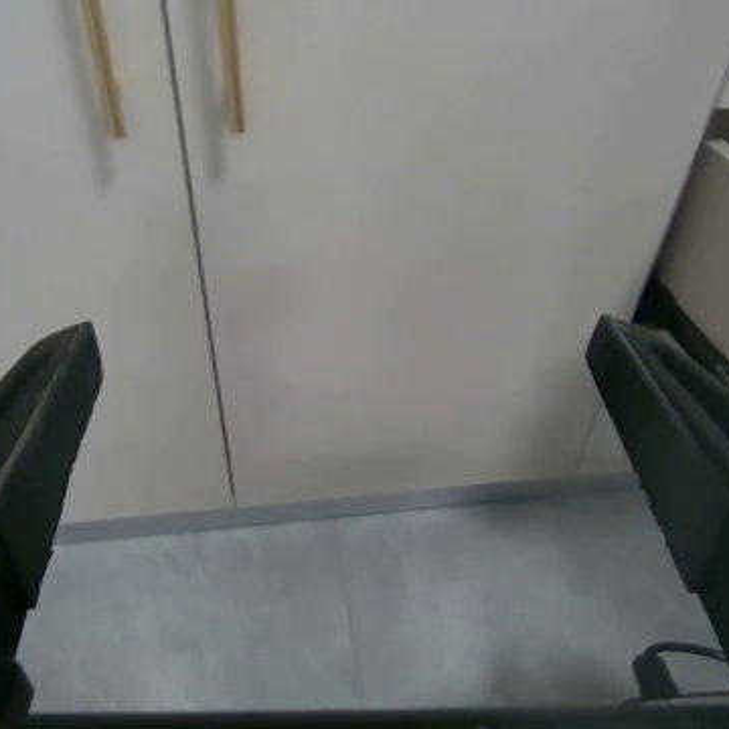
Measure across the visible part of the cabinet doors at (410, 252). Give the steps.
Physical size ≈ 39.5 cm
Edge pixels: (205, 252), (655, 252)
Apparent size = 655 − 205 = 450 px
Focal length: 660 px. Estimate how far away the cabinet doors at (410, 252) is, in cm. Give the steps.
Depth = focal length × physical size / apparent size = 660 × 39.5 / 450 = 57.9 cm
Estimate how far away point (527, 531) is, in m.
0.860
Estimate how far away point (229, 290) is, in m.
0.551
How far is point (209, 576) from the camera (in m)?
0.823
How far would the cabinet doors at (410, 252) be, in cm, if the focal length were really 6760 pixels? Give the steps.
Depth = focal length × physical size / apparent size = 6760 × 39.5 / 450 = 593.4 cm
